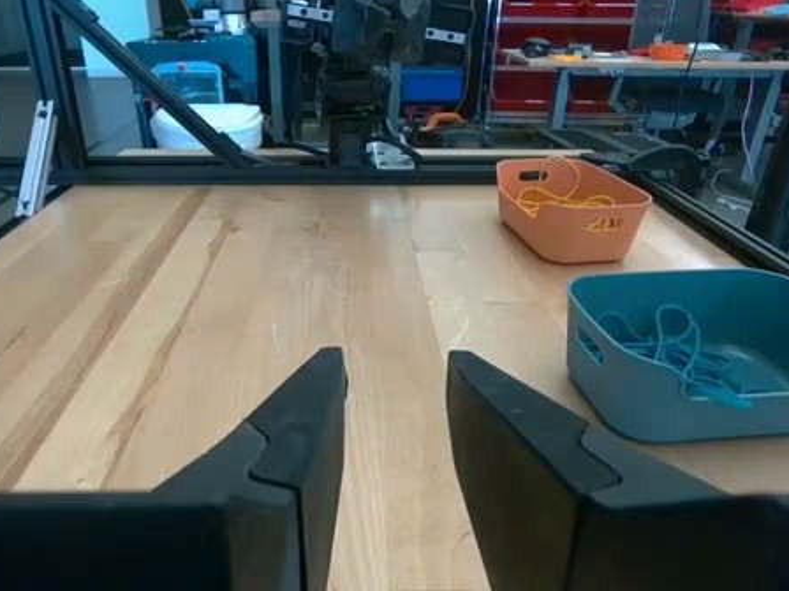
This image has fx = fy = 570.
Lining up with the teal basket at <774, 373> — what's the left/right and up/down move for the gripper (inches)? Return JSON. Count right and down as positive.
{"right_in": 10.3, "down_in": 5.0}
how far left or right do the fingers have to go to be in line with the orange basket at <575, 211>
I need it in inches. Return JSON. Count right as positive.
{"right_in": 7.3}
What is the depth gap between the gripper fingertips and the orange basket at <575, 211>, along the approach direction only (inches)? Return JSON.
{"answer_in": 15.1}
